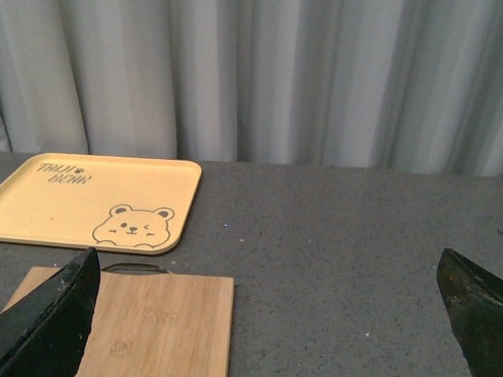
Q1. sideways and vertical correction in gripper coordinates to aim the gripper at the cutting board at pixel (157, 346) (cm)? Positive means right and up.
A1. -7.3, -26.5

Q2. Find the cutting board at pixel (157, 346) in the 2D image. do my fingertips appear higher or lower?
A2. higher

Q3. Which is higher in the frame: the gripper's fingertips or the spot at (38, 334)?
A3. the gripper's fingertips

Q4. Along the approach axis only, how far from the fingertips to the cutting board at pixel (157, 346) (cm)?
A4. 16.7

